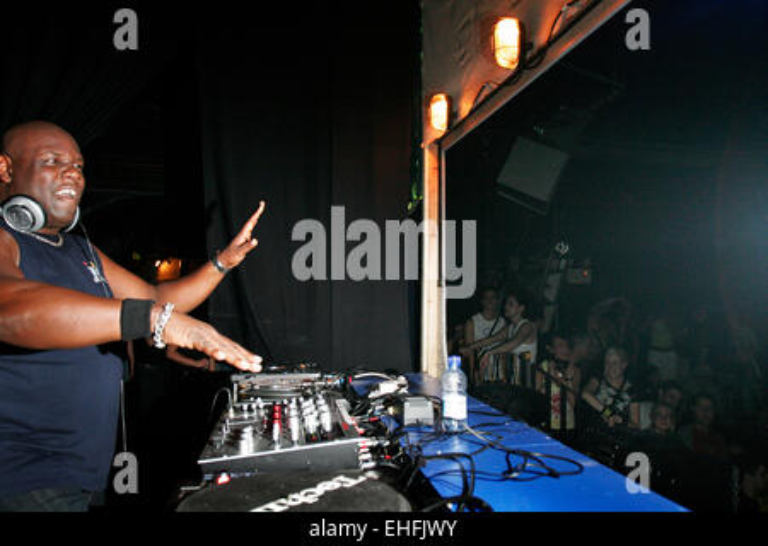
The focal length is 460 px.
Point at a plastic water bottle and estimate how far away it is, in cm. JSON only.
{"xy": [453, 396], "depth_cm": 134.0}
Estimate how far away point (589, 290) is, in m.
1.698
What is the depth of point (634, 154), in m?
1.416
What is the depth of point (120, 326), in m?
0.776
